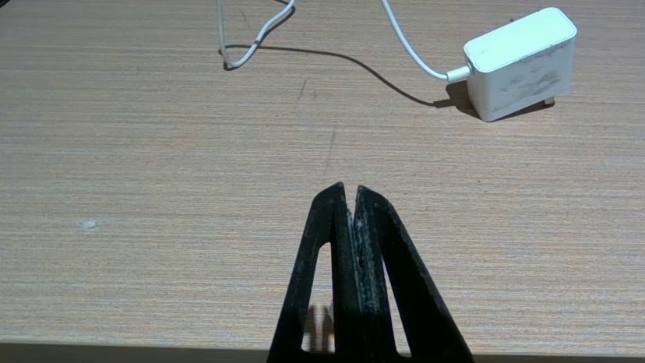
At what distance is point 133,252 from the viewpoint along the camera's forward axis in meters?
0.25

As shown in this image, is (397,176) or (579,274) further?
(397,176)

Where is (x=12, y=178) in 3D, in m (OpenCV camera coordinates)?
(-0.177, -0.002, 0.282)

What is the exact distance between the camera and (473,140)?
0.981 feet

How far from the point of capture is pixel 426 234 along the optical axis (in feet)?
0.84

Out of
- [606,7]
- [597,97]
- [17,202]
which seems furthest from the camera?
[606,7]

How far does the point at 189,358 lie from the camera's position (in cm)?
22.4

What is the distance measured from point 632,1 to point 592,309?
26.4 cm

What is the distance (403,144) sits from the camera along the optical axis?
29.7 centimetres

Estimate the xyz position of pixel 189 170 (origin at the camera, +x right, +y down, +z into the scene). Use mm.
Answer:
(-75, -6, 286)

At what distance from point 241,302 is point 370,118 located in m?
0.14

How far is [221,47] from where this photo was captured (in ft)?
1.15

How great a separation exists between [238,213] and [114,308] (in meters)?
0.08

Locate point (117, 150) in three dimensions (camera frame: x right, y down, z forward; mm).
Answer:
(-121, -18, 296)

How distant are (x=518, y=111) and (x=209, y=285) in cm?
21.0

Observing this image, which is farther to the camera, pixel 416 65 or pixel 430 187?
pixel 416 65

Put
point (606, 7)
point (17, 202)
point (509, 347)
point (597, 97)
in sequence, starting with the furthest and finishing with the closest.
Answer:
point (606, 7), point (597, 97), point (17, 202), point (509, 347)

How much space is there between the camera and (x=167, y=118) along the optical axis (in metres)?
0.31

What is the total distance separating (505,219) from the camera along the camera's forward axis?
0.26 m

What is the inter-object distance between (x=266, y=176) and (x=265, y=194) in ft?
0.04

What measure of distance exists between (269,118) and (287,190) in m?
0.06

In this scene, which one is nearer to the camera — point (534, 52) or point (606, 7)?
point (534, 52)

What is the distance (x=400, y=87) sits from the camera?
0.33 meters
